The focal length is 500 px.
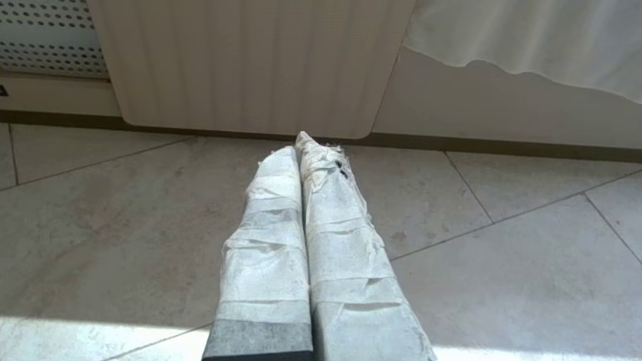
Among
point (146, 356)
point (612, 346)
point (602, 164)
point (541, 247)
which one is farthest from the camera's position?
point (602, 164)

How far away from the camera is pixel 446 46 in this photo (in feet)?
2.17

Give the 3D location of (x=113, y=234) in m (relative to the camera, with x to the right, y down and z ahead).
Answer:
(-0.323, 0.084, 0.726)

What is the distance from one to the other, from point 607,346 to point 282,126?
0.57 metres

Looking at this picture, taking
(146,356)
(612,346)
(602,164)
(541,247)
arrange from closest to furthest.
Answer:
(146,356), (612,346), (541,247), (602,164)

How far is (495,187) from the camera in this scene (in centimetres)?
86.4

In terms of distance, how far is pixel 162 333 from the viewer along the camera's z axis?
0.65m

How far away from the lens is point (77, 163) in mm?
785

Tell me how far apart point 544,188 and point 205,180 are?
1.877 ft

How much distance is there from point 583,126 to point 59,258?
84.4 cm

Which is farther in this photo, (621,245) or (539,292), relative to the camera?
(621,245)

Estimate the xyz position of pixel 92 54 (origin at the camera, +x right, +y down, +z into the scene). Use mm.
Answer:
(-370, -203, 752)

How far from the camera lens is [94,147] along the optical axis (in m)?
0.81

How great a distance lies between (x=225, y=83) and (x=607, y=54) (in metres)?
0.51

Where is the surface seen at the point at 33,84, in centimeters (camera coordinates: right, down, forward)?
(-46.2, -15.4, 73.3)

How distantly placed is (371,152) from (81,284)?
0.52 meters

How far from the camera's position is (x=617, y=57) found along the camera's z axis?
0.69 metres

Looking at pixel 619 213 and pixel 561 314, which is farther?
pixel 619 213

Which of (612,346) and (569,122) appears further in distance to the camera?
(569,122)

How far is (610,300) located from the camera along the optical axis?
0.78m

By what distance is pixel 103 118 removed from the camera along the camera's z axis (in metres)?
0.81

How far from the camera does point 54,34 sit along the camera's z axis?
710 millimetres

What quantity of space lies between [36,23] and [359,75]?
1.604 feet
